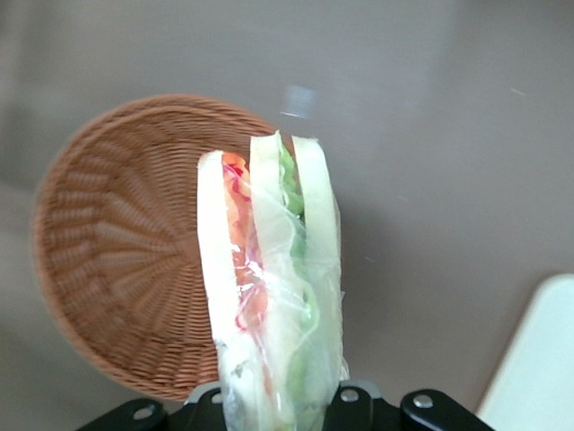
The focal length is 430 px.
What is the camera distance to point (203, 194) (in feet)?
0.461

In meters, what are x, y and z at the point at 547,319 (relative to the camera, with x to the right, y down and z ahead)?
(0.272, 0.108, 0.430)

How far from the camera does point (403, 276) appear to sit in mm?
443

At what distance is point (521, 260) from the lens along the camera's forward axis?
427mm

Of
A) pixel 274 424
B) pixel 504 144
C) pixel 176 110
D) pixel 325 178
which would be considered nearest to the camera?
pixel 274 424

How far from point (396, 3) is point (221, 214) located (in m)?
0.361

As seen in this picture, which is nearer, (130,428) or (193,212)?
(130,428)

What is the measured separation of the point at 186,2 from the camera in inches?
16.70

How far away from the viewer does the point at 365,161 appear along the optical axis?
1.409 ft

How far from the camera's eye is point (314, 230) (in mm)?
126

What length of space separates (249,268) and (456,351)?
0.403m

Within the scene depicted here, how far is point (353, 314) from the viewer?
1.496 ft

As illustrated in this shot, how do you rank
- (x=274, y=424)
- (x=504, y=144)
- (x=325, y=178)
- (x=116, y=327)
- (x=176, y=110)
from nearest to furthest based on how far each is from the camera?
1. (x=274, y=424)
2. (x=325, y=178)
3. (x=176, y=110)
4. (x=504, y=144)
5. (x=116, y=327)

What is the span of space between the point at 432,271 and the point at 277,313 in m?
0.364

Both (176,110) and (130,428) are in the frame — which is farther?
(176,110)

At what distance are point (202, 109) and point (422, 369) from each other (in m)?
0.350

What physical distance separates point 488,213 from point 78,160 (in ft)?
1.320

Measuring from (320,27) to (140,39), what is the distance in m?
0.182

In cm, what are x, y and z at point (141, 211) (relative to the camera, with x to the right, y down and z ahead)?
(-15.0, -0.5, 45.2)

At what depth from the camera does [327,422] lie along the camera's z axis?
10.3cm

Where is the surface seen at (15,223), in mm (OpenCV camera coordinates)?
(-293, 8, 482)

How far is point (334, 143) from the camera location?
1.411ft

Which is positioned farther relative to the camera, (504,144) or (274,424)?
(504,144)
